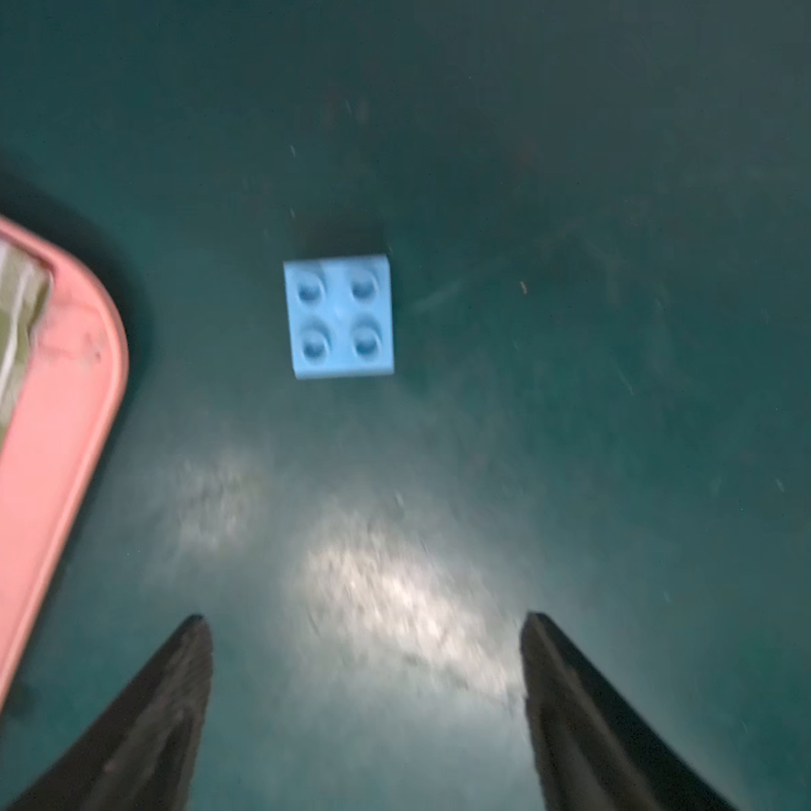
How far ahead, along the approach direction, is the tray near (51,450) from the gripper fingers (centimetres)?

approximately 7.8 centimetres

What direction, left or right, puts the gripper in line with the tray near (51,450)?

left

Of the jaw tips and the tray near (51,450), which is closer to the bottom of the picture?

the jaw tips

